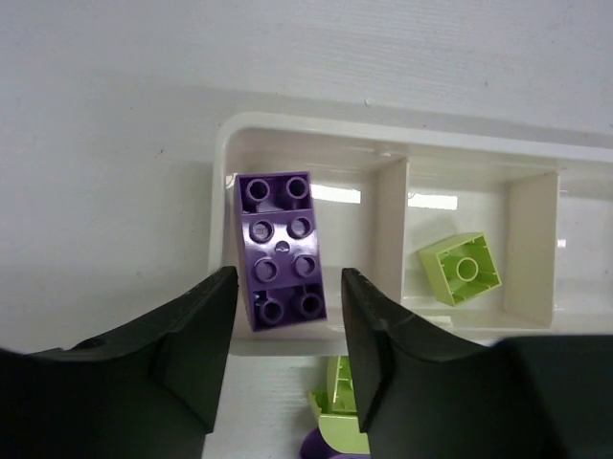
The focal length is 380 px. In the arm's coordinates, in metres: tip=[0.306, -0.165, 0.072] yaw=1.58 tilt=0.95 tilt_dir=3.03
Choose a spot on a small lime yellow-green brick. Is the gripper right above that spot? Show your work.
Small lime yellow-green brick: at (460, 269)
Where the gripper would land: (294, 275)
Offset right in the image ≈ 0.098 m
Offset up in the image ≈ -0.001 m
Image right, in the arm's axes = (cos(yaw), sin(yaw)) = (cos(1.58), sin(1.58)) = (-0.009, 1.000)
Image up, in the arm's axes = (-sin(yaw), cos(yaw)) = (-1.000, -0.009)
Move = offset right × image right + offset up × image up = 0.098 × (-0.009, 1.000) + (-0.001) × (-1.000, -0.009) = (0.000, 0.098) m
New position = tip + move = (0.306, -0.165) + (0.000, 0.098) = (0.306, -0.067) m
Distance to move = √(0.000² + 0.098²) = 0.098 m
Lined up (within 0.02 m)? 0.098 ≥ 0.02, so no
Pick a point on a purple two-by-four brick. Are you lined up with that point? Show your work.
Purple two-by-four brick: at (280, 247)
Where the gripper would land: (294, 275)
Offset right in the image ≈ -0.007 m
Offset up in the image ≈ 0.011 m
Image right, in the arm's axes = (cos(yaw), sin(yaw)) = (cos(1.58), sin(1.58)) = (-0.009, 1.000)
Image up, in the arm's axes = (-sin(yaw), cos(yaw)) = (-1.000, -0.009)
Move = offset right × image right + offset up × image up = -0.007 × (-0.009, 1.000) + 0.011 × (-1.000, -0.009) = (-0.011, -0.007) m
New position = tip + move = (0.306, -0.165) + (-0.011, -0.007) = (0.295, -0.172) m
Distance to move = √((-0.011)² + (-0.007)²) = 0.013 m
Lined up (within 0.02 m)? 0.013 < 0.02, so yes
